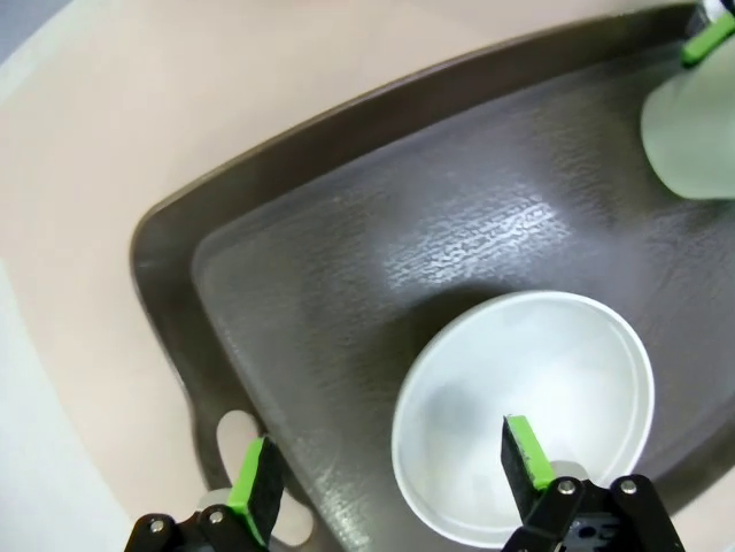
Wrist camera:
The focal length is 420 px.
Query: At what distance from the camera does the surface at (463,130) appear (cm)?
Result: 19 cm
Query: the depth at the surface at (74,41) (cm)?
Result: 17 cm
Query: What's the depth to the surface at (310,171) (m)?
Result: 0.19 m
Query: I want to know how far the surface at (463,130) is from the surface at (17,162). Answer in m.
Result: 0.25 m
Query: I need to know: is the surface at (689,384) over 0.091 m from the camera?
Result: yes
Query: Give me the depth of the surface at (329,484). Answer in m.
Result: 0.21 m
